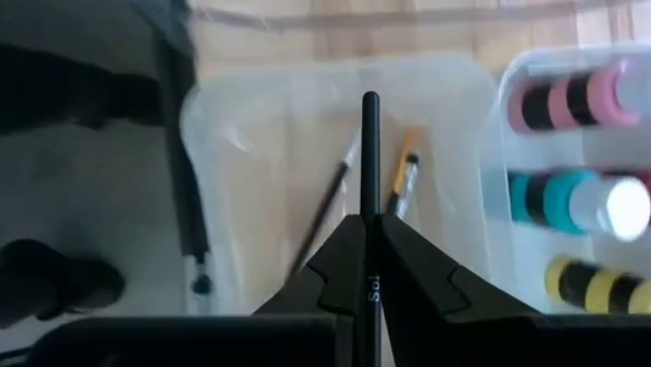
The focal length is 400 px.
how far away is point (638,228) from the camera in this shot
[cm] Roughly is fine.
It's roughly 17 cm from the lens.
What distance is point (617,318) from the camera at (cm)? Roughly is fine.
About 4 cm.
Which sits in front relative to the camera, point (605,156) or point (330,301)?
The closer one is point (330,301).
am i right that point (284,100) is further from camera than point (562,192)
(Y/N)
Y.
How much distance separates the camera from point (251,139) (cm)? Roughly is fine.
It's about 24 cm away.
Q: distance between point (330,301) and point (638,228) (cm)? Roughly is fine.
The distance is about 18 cm.
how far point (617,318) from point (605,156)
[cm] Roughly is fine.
I get 29 cm.
